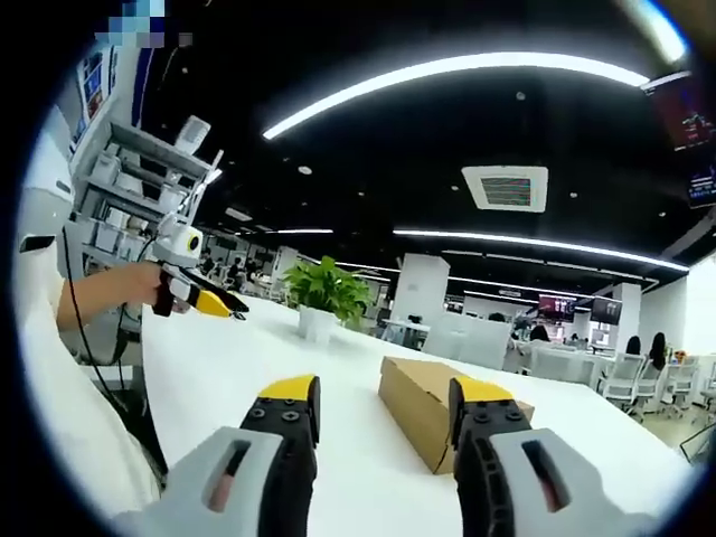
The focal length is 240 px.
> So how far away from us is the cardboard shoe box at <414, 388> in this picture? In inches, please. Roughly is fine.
Around 13 inches.
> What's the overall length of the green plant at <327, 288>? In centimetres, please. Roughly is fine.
Around 34 centimetres.
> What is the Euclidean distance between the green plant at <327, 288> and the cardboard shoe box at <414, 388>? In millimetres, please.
Around 591 millimetres.
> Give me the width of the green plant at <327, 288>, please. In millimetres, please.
Around 183 millimetres.
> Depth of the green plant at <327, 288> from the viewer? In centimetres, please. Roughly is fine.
Around 86 centimetres.
